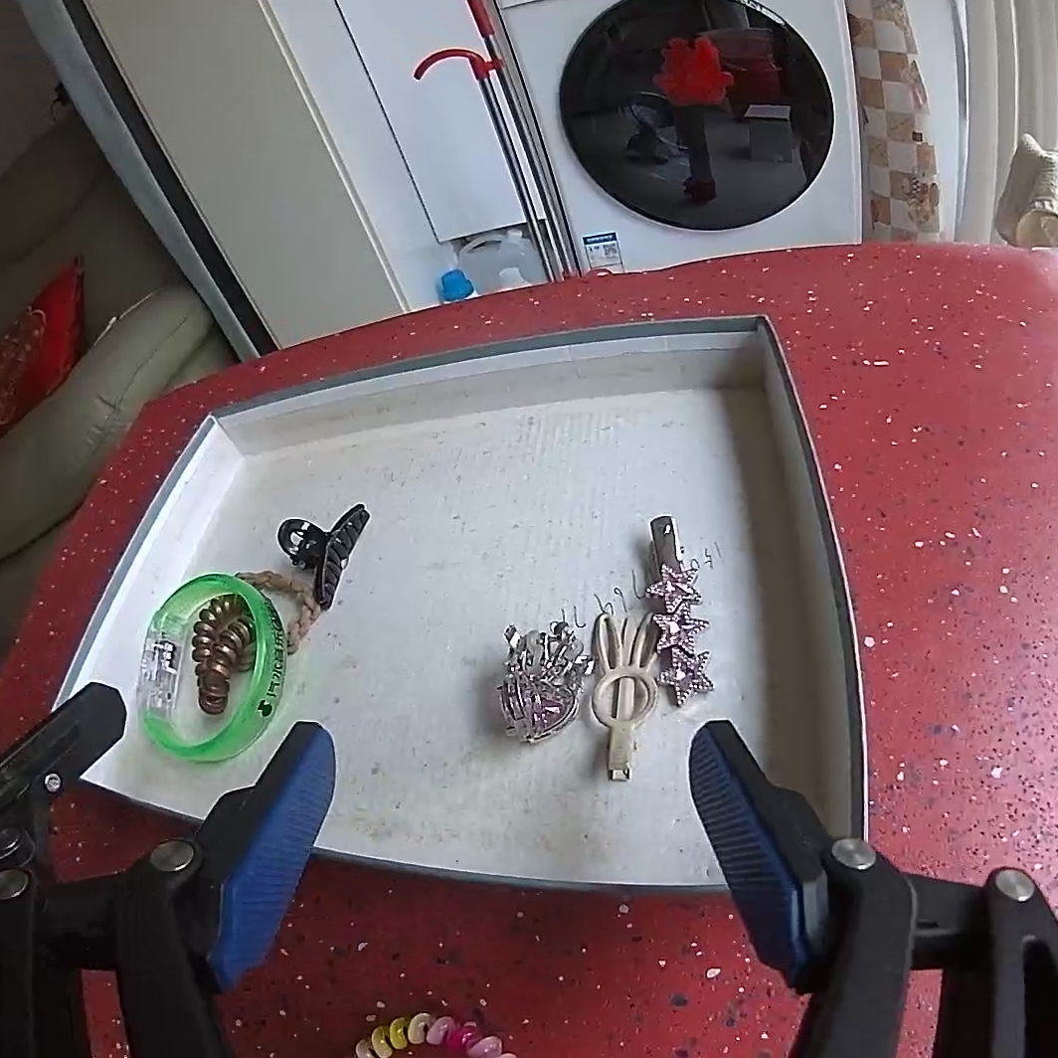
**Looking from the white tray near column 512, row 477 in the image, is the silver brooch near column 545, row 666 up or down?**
down

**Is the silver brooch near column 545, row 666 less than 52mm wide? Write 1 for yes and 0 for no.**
1

